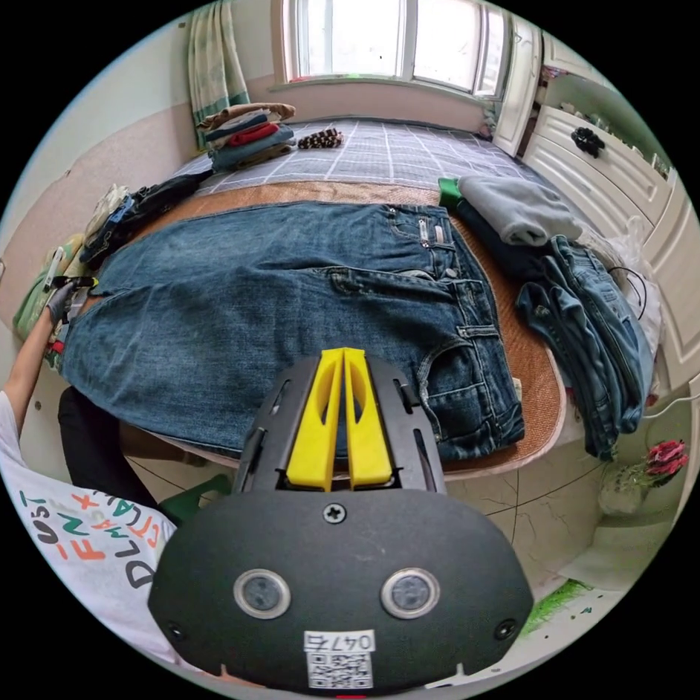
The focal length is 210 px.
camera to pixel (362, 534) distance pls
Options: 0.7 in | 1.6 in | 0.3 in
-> 1.6 in
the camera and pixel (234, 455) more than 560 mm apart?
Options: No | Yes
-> No
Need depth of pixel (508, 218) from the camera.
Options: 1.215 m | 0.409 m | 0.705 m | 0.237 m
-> 0.409 m
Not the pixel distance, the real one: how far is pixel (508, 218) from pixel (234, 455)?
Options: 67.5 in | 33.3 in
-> 33.3 in
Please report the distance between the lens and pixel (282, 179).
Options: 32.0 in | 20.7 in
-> 32.0 in
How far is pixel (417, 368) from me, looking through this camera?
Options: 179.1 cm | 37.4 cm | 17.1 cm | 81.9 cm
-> 37.4 cm
